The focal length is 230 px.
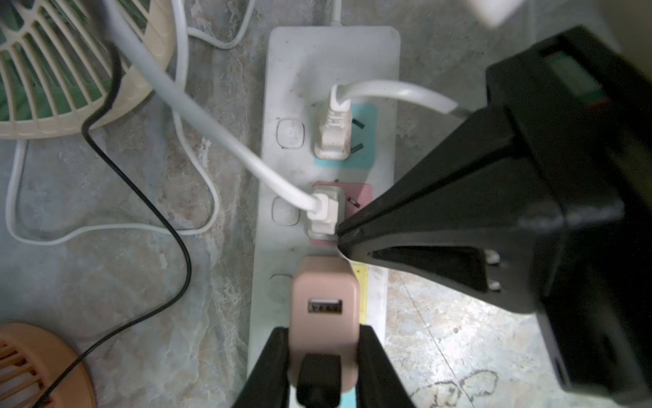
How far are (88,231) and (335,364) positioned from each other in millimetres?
208

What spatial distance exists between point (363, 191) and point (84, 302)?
22.1cm

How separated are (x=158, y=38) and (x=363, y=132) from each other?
0.400 ft

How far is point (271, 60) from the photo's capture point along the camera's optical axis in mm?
132

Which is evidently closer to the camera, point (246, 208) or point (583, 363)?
point (583, 363)

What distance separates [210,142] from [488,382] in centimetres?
24.2

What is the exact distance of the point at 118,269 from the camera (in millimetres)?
170

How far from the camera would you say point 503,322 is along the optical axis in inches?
5.84

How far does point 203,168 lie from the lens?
16.4cm

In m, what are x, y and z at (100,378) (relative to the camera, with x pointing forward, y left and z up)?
(0.170, 0.167, -0.121)

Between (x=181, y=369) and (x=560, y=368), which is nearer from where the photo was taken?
(x=560, y=368)

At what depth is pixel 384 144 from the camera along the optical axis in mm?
125

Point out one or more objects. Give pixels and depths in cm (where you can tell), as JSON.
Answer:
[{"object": "long white power strip", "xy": [317, 56], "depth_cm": 13.0}, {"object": "white plug", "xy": [323, 212]}, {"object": "pale pink block-shaped USB adapter", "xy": [324, 290], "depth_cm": 8.2}]

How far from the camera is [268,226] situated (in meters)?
0.132

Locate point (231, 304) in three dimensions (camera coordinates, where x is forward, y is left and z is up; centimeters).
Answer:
(16.3, 6.5, -6.6)

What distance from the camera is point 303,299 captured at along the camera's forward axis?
8.2 centimetres

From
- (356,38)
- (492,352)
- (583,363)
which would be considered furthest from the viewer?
(492,352)

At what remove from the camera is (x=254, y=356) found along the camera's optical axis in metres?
0.133
